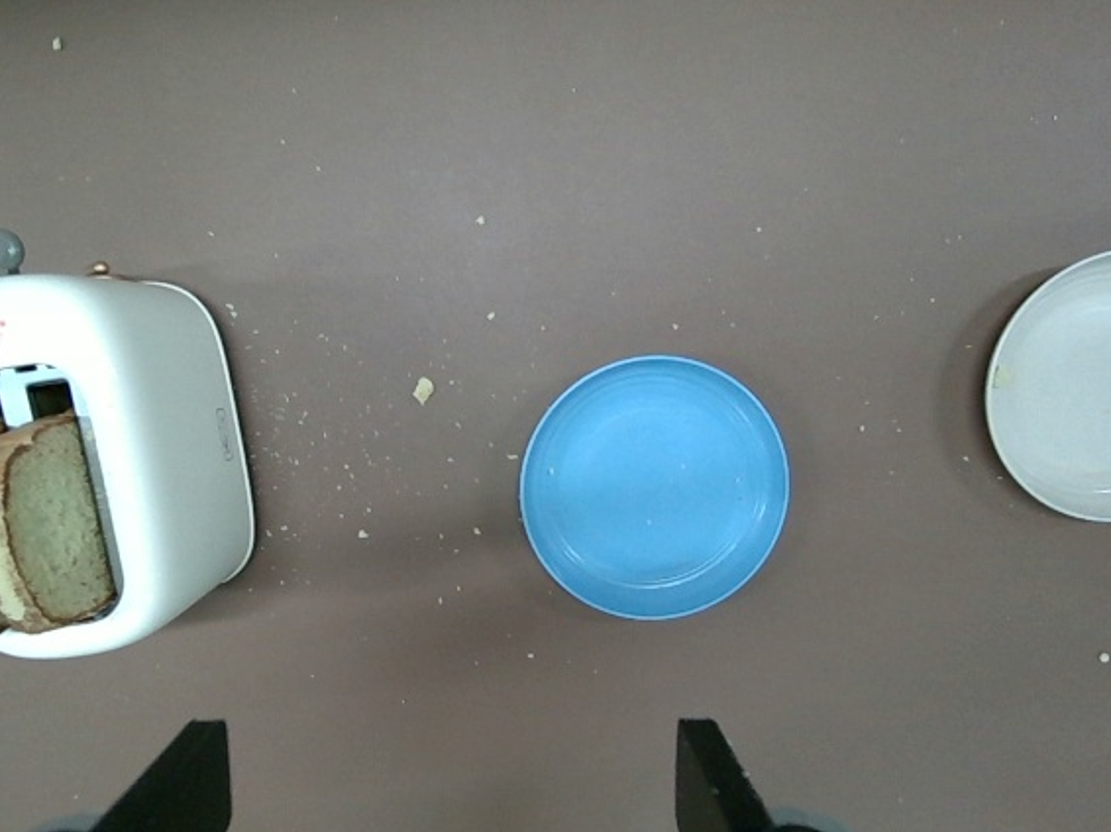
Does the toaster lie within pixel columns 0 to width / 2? Yes.
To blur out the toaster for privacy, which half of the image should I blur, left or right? Left.
